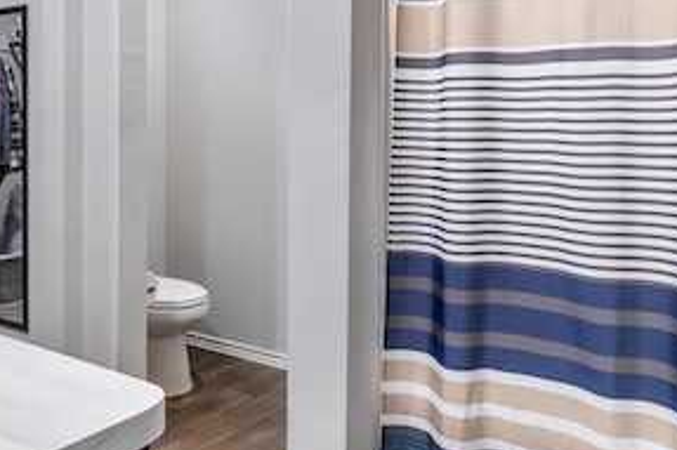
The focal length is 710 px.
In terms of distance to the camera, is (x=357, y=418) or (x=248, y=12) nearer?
(x=357, y=418)

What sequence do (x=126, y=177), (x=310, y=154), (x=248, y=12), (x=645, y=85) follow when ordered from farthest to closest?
(x=248, y=12)
(x=126, y=177)
(x=310, y=154)
(x=645, y=85)

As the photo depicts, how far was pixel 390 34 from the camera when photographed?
1948mm

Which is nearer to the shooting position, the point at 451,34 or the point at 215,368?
the point at 451,34

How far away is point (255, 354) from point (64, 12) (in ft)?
6.20

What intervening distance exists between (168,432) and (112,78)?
135 cm

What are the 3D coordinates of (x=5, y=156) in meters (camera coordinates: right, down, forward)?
(-1.30, -0.27, 2.72)

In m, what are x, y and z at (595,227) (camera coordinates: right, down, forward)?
(0.59, 0.00, 1.69)

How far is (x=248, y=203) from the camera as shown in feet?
11.5

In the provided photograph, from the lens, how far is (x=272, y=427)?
2876mm

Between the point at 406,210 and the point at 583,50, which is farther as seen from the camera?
the point at 406,210

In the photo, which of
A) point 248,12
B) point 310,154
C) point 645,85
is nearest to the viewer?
point 645,85

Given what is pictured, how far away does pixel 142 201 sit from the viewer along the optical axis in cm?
255

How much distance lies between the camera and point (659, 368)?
1656mm

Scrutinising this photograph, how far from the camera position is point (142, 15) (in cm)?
239

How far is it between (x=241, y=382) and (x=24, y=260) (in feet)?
3.66

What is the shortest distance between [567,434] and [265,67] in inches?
85.0

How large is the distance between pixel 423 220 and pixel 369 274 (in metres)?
0.21

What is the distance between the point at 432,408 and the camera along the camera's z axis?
6.51 feet

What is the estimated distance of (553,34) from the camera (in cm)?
167

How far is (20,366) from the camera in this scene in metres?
1.04

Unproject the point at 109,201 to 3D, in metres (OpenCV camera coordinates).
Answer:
(-0.80, -0.09, 2.47)

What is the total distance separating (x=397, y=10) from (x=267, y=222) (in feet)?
5.59
